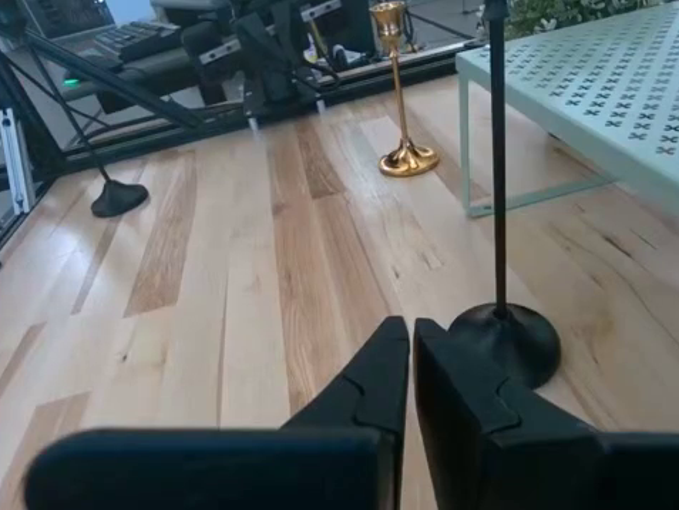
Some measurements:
hey which is further back, the spot at pixel (23, 274) or the spot at pixel (326, 74)
the spot at pixel (326, 74)
what depth is the spot at pixel (229, 111) at
about 71.8 cm
Please report the distance between the lens and the spot at pixel (658, 94).
about 20.5 cm
Along the viewing direction, how far away is the spot at pixel (466, 274)?
about 33.9 cm
How far is the spot at pixel (291, 366) from me, looking through this camera?
about 30.3 cm
Find the depth of the spot at pixel (234, 77).
about 68.1 cm
How far apart are the spot at pixel (466, 274) and the spot at pixel (23, 274) in real space, point to point?
about 43.7 cm
